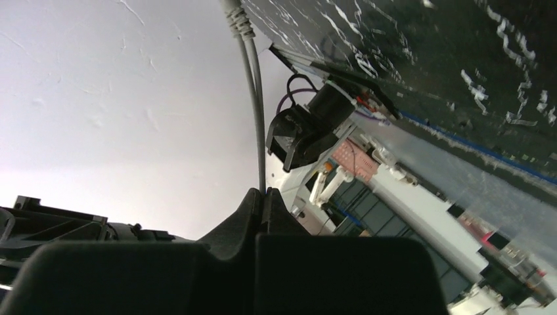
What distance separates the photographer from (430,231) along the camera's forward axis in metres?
2.196

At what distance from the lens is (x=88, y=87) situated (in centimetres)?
60.4

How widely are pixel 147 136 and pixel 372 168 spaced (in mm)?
761

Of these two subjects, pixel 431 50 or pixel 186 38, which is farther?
pixel 186 38

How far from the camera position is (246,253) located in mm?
68

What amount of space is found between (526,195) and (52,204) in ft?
2.947

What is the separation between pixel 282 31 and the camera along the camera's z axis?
0.446 metres

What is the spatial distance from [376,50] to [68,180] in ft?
2.433

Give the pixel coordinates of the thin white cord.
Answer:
[256, 111]

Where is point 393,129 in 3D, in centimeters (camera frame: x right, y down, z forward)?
(19.1, -5.1, 47.3)

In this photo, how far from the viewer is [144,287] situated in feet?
0.099

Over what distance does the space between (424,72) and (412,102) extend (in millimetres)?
83

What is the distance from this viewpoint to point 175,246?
3.4 centimetres

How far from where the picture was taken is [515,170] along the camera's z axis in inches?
9.38

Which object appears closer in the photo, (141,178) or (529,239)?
(529,239)

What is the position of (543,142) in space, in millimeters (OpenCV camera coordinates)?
(162, -11, 172)

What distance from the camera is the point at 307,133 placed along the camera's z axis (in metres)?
0.405

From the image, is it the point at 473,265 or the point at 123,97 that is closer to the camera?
the point at 123,97
